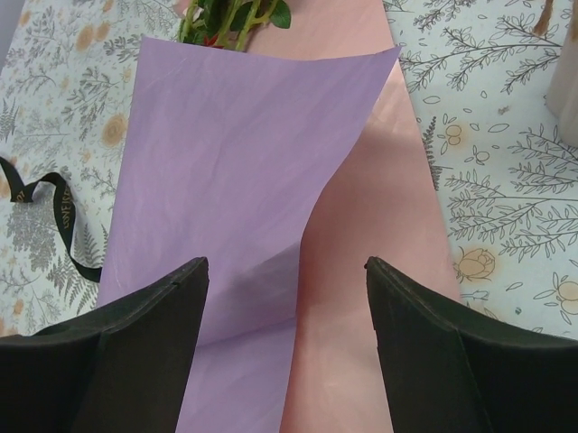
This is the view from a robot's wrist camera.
does point [196, 302] sit closer to the lens than point [233, 412] does

yes

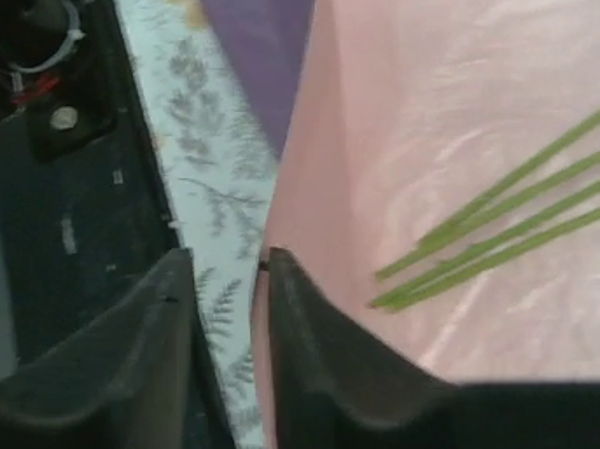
does point [557, 352] sit closer to the lens than point [74, 82] does

yes

